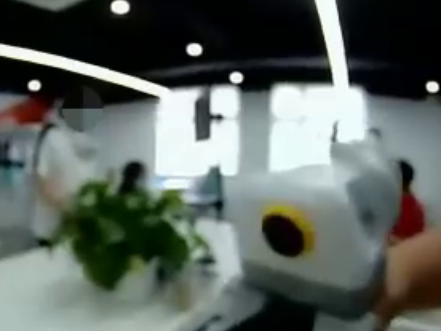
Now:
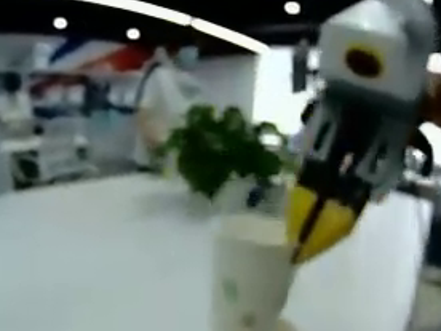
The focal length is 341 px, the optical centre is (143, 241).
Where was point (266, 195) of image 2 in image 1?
[174, 277]
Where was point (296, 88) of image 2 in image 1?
[199, 136]
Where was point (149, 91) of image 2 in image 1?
[45, 159]
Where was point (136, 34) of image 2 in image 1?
[38, 85]
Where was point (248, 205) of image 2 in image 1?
[155, 288]
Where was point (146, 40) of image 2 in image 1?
[47, 92]
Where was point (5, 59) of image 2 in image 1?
out of view
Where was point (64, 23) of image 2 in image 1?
out of view
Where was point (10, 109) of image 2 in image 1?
out of view
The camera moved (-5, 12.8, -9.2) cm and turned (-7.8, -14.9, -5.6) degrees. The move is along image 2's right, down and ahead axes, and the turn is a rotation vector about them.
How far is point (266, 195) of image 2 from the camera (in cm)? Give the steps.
Same point in image 1: (174, 277)
Lens distortion: too large to triangulate
Depth by eye ≈ 89.2 cm
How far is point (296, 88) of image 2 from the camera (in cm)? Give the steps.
Same point in image 1: (199, 136)
Lens distortion: too large to triangulate
Depth by eye ≈ 204.1 cm
